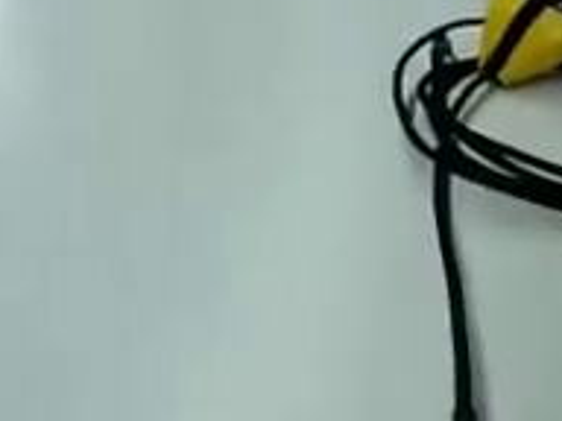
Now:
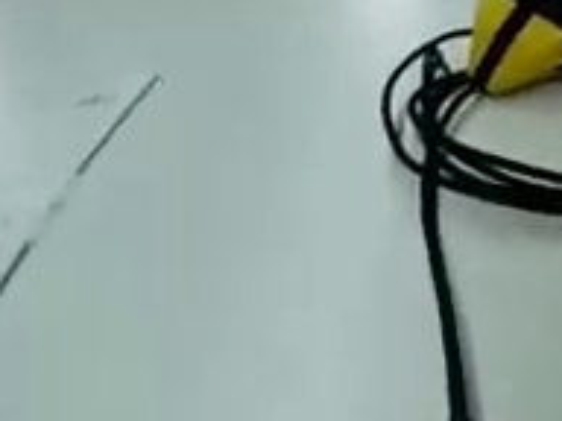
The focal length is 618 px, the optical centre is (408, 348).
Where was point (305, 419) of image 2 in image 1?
out of view
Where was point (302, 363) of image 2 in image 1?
out of view
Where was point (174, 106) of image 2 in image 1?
out of view
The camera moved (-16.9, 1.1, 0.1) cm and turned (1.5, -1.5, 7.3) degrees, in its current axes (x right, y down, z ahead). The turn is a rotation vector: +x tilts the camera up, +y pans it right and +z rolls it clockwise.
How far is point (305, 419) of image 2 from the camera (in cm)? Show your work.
In image 1: out of view, so can't triangulate
Depth by eye ≈ 17.8 cm
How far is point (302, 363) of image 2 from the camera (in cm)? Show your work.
In image 1: out of view, so can't triangulate
Depth by eye ≈ 19.1 cm
